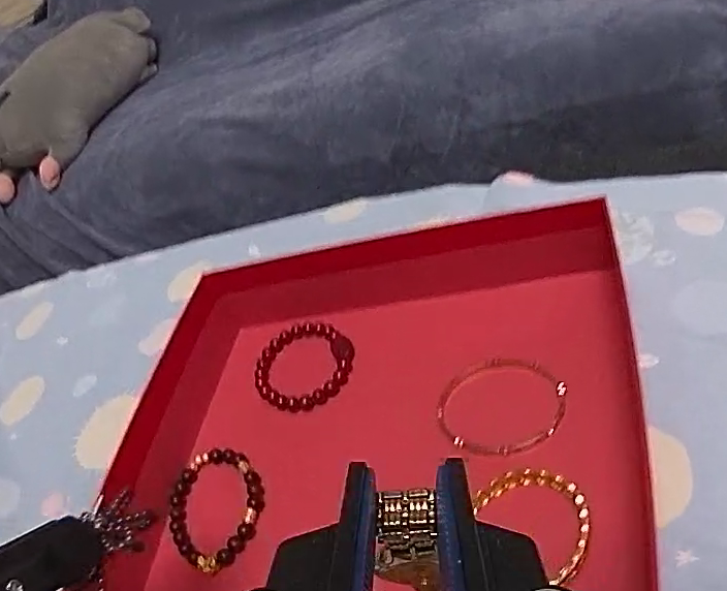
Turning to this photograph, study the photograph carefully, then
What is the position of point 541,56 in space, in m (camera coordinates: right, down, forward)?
(0.224, -0.310, 0.762)

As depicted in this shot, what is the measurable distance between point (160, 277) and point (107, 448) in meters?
0.181

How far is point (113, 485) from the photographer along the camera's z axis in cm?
28.6

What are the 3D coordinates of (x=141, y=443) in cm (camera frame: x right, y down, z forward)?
(-11.5, 7.5, 31.1)

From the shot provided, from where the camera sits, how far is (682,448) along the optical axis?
23.8cm

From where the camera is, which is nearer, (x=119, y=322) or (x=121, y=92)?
(x=119, y=322)

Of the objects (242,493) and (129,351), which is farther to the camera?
(129,351)

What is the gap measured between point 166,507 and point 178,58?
120.8cm

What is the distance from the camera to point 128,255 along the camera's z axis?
3.378ft

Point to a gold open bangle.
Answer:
[569, 510]

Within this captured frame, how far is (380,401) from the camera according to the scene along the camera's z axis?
1.061 ft

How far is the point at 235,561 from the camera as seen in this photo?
280 mm

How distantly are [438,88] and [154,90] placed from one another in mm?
620

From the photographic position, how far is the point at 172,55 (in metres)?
1.308

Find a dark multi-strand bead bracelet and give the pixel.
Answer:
[117,526]

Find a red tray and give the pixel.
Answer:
(626, 355)

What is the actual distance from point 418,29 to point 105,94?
2.127ft

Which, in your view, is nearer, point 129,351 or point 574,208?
point 574,208

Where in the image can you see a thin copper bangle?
(502, 407)

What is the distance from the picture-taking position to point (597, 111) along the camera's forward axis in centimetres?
76.4

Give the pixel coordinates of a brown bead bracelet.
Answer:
(218,507)

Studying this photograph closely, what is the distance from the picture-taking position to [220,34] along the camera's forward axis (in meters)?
1.258

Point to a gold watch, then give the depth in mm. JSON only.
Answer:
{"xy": [409, 521], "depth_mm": 114}
